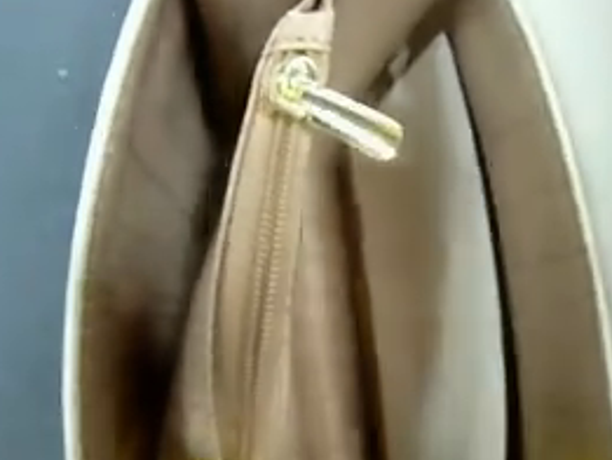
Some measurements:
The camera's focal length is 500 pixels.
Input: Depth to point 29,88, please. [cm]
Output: 17.5 centimetres
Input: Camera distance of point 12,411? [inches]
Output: 5.8 inches
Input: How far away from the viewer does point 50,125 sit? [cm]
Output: 17.6 centimetres
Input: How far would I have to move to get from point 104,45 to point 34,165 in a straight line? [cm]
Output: 5.8 centimetres
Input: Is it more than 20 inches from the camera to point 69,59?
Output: No
